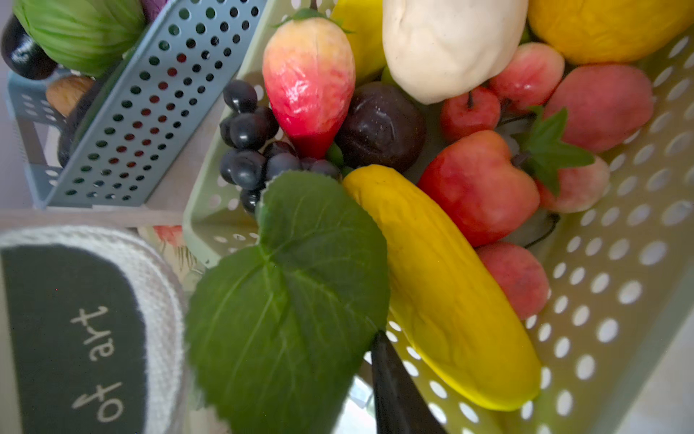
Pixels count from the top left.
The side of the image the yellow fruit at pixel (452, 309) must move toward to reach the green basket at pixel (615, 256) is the right.
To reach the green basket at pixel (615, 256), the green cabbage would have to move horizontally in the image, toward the right.
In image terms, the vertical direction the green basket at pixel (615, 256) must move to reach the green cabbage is up.
